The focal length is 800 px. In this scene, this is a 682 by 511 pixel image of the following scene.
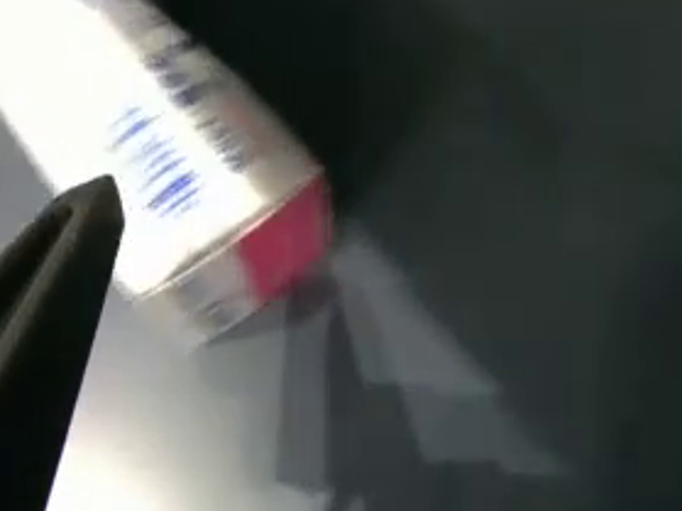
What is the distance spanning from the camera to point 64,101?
17.1 centimetres

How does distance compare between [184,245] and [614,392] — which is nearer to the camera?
[184,245]

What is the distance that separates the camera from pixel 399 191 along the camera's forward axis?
0.231 metres

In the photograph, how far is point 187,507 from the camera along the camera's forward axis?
0.666 feet

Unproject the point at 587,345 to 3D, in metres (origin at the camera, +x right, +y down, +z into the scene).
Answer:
(0.069, 0.025, 0.221)

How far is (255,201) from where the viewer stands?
16.7cm

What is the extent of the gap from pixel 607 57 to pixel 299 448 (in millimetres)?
152

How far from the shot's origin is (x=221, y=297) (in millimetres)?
187

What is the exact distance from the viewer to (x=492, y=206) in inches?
9.11

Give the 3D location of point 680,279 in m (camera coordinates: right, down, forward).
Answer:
(0.098, 0.007, 0.228)

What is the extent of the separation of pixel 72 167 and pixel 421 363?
4.05 inches

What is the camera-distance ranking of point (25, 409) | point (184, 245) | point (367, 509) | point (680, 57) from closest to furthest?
point (25, 409)
point (184, 245)
point (367, 509)
point (680, 57)

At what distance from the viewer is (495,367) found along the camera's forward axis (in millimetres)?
218

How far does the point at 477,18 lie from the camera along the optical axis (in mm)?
250

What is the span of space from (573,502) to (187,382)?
0.105 meters

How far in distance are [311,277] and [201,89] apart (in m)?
0.068

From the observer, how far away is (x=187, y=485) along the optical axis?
20.5 cm

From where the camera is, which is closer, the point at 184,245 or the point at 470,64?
the point at 184,245

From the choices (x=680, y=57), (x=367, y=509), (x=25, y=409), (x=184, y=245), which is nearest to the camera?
(x=25, y=409)

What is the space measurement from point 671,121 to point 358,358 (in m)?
0.122

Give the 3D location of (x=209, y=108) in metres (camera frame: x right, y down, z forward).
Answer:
(-0.028, -0.031, 0.171)

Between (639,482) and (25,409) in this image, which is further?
(639,482)

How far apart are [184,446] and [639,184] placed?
0.149 m
